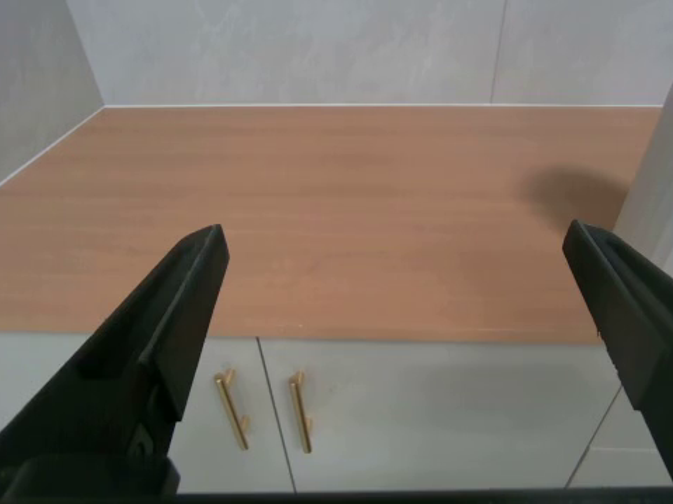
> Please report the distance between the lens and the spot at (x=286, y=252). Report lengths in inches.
21.2 inches
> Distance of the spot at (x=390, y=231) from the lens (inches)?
22.0 inches
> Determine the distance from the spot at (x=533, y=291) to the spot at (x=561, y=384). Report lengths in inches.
4.5 inches
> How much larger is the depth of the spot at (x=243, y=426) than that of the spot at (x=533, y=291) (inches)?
4.8 inches
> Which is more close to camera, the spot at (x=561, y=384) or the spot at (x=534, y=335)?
The spot at (x=534, y=335)
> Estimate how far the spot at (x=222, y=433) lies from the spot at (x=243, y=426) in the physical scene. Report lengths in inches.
2.2 inches
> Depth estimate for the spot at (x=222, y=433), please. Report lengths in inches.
24.3 inches
